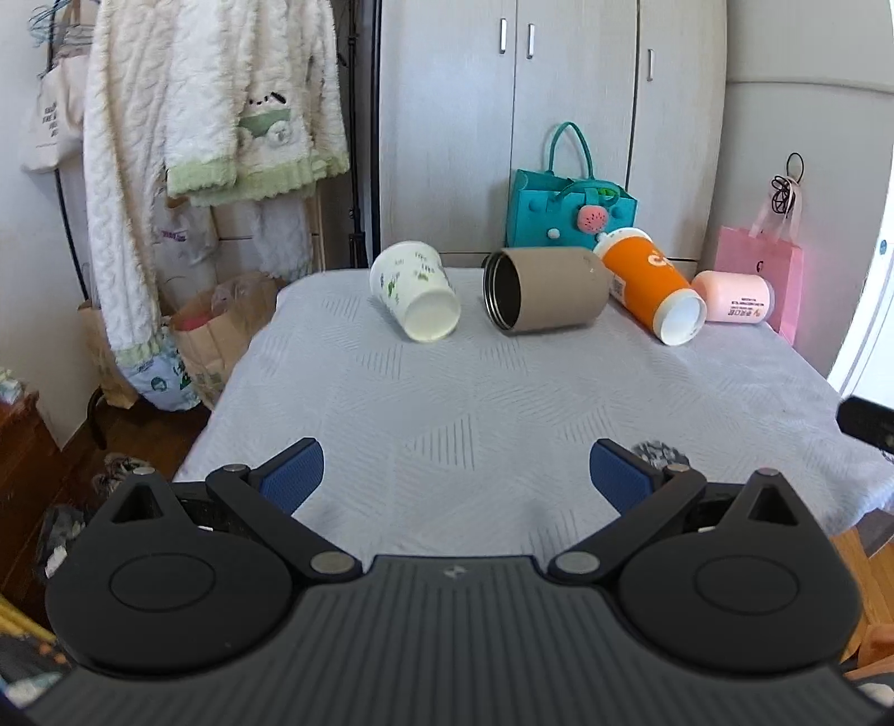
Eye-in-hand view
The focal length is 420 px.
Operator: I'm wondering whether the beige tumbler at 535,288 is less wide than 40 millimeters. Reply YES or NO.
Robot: NO.
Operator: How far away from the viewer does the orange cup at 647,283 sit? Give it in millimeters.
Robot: 381 millimeters.
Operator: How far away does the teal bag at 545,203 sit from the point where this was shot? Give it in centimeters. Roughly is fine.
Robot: 86 centimeters.
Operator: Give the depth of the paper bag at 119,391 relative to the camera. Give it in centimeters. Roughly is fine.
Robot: 94 centimeters.
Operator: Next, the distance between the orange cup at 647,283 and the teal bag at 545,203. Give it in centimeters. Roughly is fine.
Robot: 54 centimeters.
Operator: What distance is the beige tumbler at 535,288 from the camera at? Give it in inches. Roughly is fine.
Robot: 13 inches.
